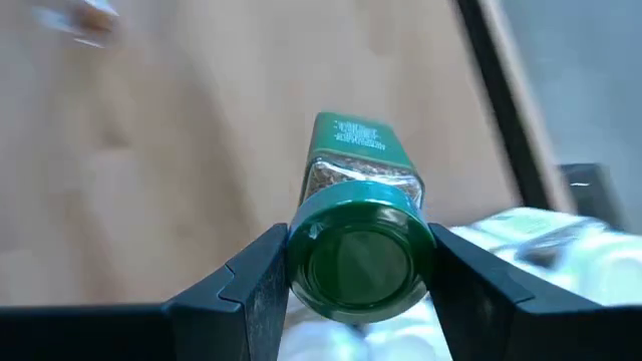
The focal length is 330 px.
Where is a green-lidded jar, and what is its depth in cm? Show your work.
Pixel: (357, 231)
Endpoints: (298, 207), (434, 240)
Apparent size = √((434 − 298)² + (240 − 207)²) = 140 px
Real size ≈ 3.8 cm
Depth = focal length × real size / apparent size = 330 × 3.8 / 140 = 9.0 cm
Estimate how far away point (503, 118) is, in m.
0.268
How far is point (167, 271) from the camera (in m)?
0.299
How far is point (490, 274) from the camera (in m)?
0.070
